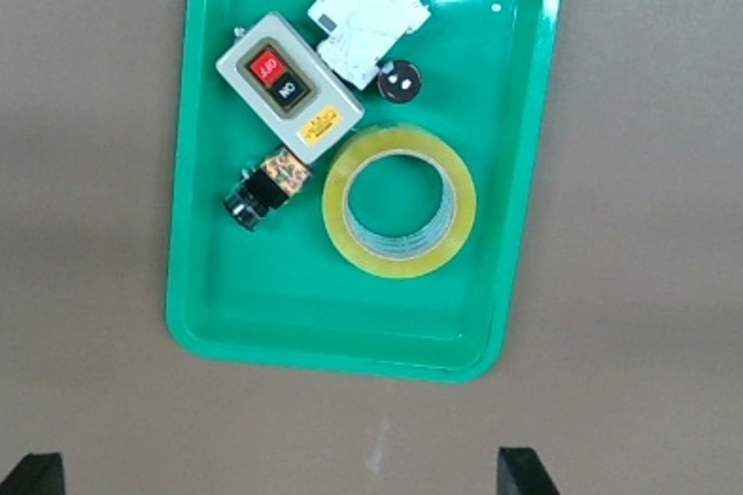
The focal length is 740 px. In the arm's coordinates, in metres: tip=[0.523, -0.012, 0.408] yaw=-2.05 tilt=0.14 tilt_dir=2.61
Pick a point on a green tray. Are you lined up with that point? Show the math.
Green tray: pixel (273, 297)
Spot straight below the gripper: (320, 160)
Error right in the image ≈ -0.041 m
Error up in the image ≈ -0.122 m
Image right, in the arm's axes = (cos(yaw), sin(yaw)) = (cos(-2.05), sin(-2.05)) = (-0.461, -0.887)
Image up, in the arm's axes = (-sin(yaw), cos(yaw)) = (0.887, -0.461)
Move = error right × image right + error up × image up = -0.041 × (-0.461, -0.887) + (-0.122) × (0.887, -0.461) = (-0.089, 0.093) m
Goal = tip + move = (0.523, -0.012) + (-0.089, 0.093) = (0.434, 0.081) m
Distance to move = √((-0.089)² + 0.093²) = 0.129 m
Lined up (within 0.02 m)? 0.129 ≥ 0.02, so no
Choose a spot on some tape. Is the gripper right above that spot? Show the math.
Tape: pixel (407, 256)
Spot straight below the gripper: (320, 160)
Error right in the image ≈ 0.063 m
Error up in the image ≈ -0.073 m
Image right, in the arm's axes = (cos(yaw), sin(yaw)) = (cos(-2.05), sin(-2.05)) = (-0.461, -0.887)
Image up, in the arm's axes = (-sin(yaw), cos(yaw)) = (0.887, -0.461)
Move = error right × image right + error up × image up = 0.063 × (-0.461, -0.887) + (-0.073) × (0.887, -0.461) = (-0.094, -0.022) m
Goal = tip + move = (0.523, -0.012) + (-0.094, -0.022) = (0.429, -0.034) m
Distance to move = √((-0.094)² + (-0.022)²) = 0.097 m
Lined up (within 0.02 m)? 0.097 ≥ 0.02, so no
